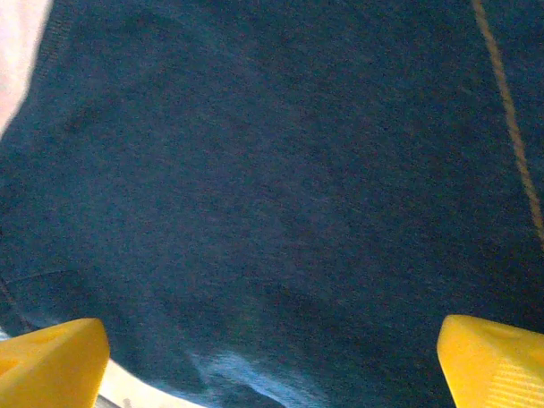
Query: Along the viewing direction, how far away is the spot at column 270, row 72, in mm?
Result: 130
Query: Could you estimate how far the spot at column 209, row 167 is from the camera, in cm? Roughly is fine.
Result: 16
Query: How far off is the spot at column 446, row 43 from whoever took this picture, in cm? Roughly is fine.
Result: 9
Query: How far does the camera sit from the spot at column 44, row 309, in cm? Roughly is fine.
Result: 27
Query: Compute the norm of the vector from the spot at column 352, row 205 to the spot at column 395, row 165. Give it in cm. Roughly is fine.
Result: 2
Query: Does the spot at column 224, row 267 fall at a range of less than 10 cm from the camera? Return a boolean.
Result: False
